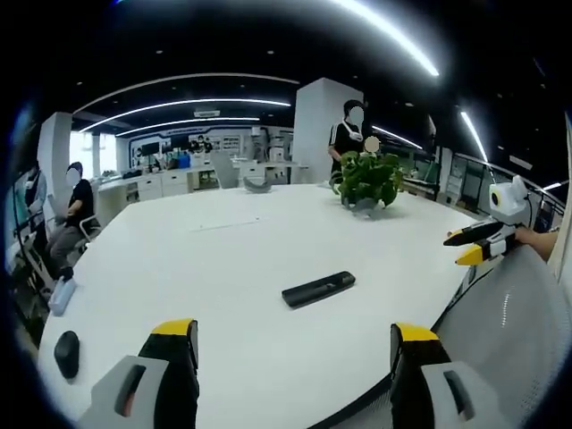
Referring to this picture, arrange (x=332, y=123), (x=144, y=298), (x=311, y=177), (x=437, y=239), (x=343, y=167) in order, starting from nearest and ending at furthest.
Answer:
1. (x=144, y=298)
2. (x=437, y=239)
3. (x=343, y=167)
4. (x=332, y=123)
5. (x=311, y=177)

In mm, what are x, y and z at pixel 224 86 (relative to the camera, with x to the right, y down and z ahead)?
(-1590, -3219, 3105)

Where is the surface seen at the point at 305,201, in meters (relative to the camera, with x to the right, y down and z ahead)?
(0.048, -0.137, 0.918)

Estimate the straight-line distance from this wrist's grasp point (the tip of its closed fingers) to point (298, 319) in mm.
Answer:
183

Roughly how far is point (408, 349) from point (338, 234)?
0.531 metres

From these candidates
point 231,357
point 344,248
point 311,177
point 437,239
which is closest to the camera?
point 231,357

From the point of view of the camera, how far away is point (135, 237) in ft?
1.546

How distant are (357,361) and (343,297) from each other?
139mm

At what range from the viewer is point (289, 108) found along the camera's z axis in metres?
4.327

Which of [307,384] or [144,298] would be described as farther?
[144,298]

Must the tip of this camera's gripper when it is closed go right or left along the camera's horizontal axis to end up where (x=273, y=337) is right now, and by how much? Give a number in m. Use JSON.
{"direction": "left", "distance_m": 0.030}

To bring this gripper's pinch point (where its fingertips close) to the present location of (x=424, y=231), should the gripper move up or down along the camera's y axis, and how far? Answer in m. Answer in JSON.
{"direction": "up", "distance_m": 0.040}

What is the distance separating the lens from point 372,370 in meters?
0.187

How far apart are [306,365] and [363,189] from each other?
0.742m

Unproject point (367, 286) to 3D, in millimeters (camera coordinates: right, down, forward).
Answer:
(150, 118, 359)

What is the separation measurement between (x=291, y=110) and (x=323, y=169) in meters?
2.649

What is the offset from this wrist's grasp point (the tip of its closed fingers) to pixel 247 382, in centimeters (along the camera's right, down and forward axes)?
(-5.7, 13.9, 4.5)

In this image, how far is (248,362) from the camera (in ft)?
0.655

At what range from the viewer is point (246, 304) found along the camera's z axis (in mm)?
301

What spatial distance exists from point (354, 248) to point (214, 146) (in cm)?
529.6

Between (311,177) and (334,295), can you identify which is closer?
(334,295)

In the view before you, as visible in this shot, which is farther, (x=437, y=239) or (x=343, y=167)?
(x=343, y=167)

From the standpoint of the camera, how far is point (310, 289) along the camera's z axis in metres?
0.331

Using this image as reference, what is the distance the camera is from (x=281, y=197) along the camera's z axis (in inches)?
37.91

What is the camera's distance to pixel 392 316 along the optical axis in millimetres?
278

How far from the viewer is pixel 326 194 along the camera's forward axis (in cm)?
110.2

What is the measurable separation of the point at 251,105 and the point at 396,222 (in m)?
5.123
